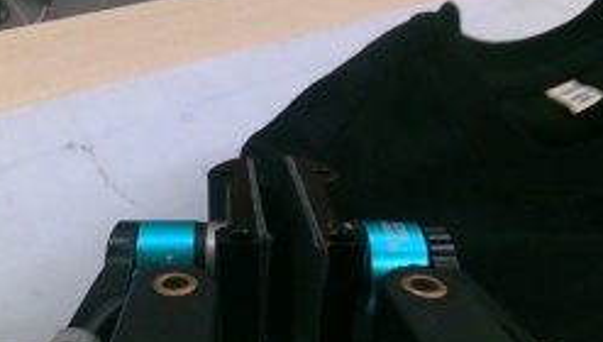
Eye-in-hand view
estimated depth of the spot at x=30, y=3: 123.5 cm
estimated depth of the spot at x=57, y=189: 20.1 cm
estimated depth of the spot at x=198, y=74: 26.2 cm
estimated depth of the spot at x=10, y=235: 18.3 cm
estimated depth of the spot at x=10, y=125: 21.3 cm
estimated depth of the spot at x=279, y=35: 32.6 cm
